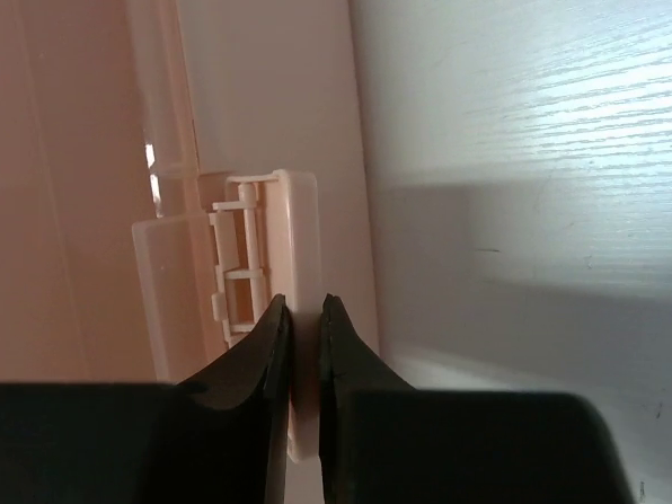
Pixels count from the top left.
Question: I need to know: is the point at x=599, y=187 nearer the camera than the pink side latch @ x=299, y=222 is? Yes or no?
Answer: no

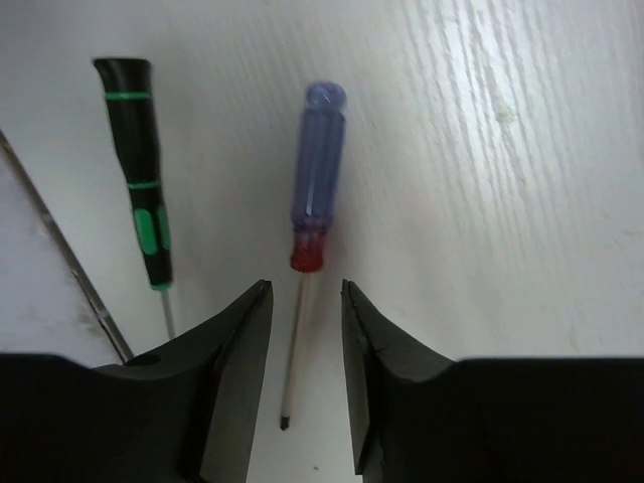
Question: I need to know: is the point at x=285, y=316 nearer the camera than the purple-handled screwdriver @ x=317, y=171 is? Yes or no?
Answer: no

